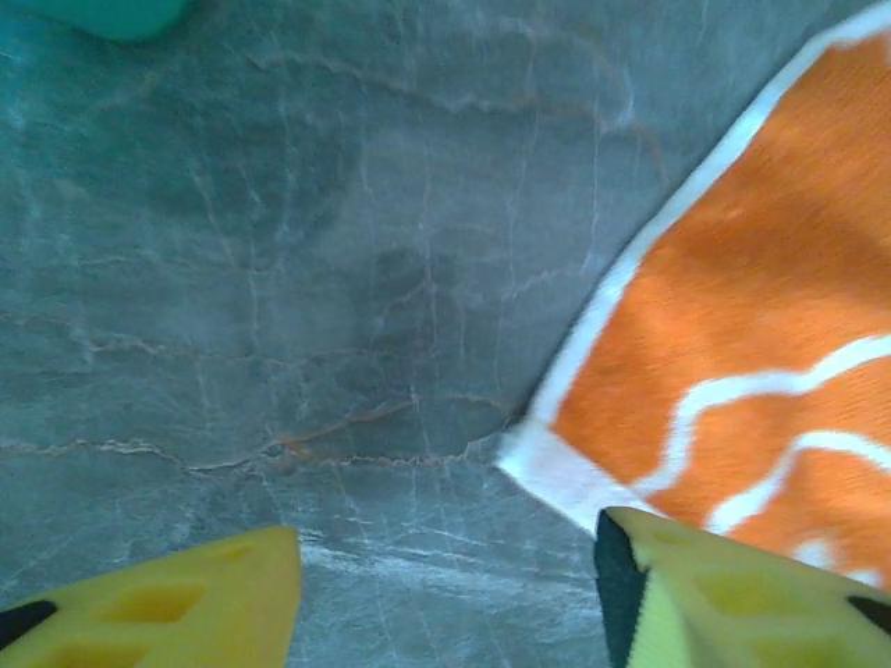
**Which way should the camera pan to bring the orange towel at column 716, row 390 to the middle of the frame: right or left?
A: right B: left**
A

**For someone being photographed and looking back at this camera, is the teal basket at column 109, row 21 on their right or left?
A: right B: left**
A

